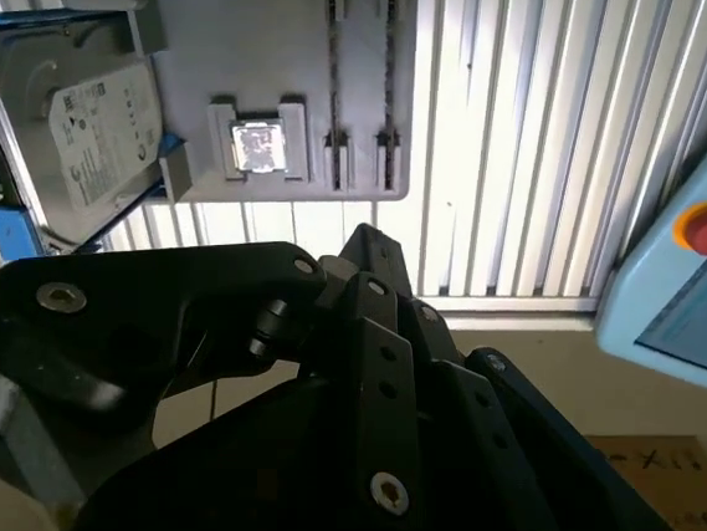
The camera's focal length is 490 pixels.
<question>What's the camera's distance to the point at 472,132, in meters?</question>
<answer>approx. 0.347 meters</answer>
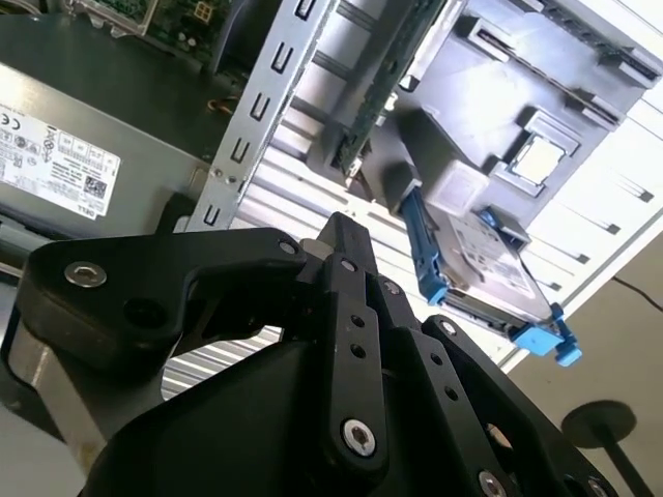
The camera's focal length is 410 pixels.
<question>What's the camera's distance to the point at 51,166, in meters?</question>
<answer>approx. 0.206 meters</answer>
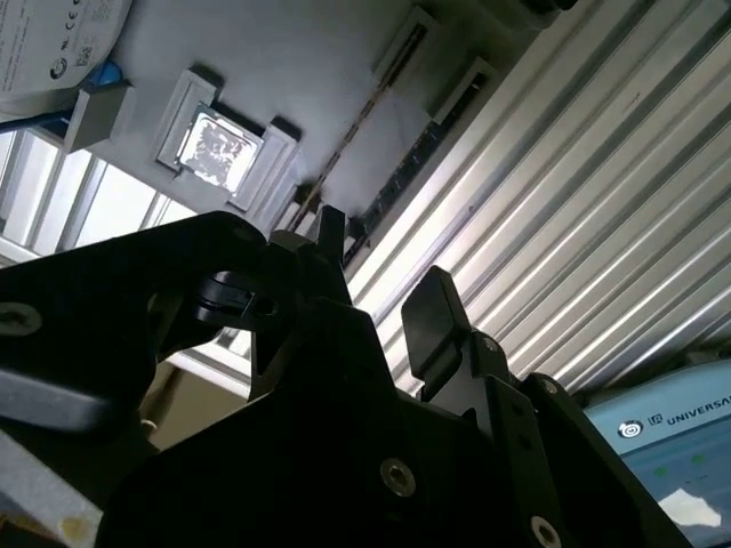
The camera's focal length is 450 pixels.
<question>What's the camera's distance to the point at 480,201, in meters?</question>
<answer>approx. 0.272 meters</answer>
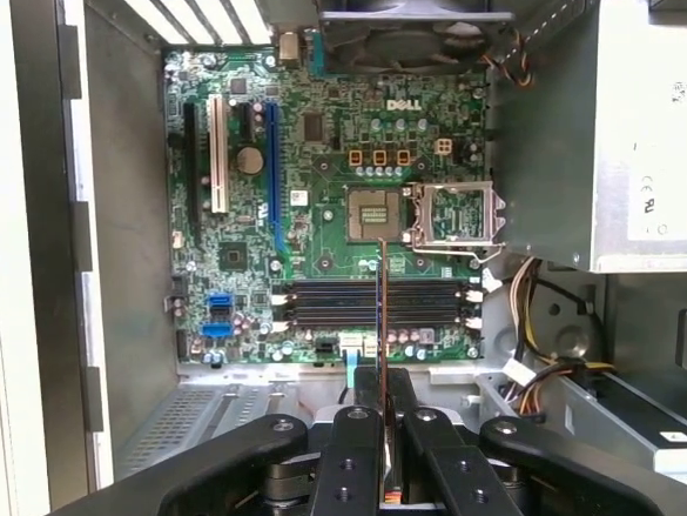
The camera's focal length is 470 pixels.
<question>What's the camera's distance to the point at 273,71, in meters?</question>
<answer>approx. 0.350 meters</answer>
